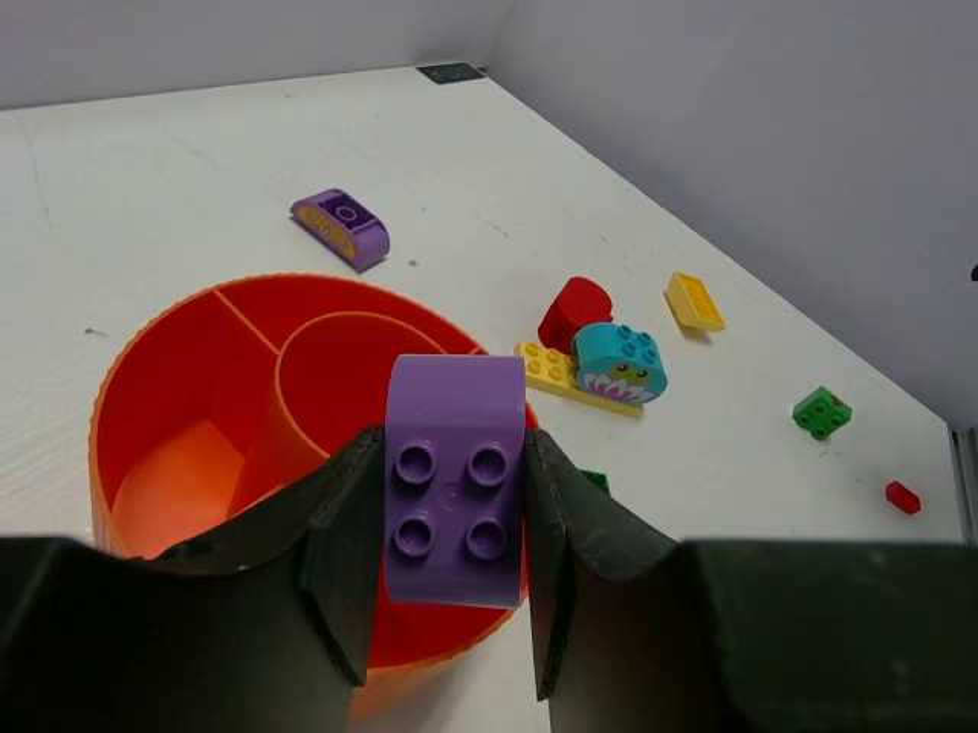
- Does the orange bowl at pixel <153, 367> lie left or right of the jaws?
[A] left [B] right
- A
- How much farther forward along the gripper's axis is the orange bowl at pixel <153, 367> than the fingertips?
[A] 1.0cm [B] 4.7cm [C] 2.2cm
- B
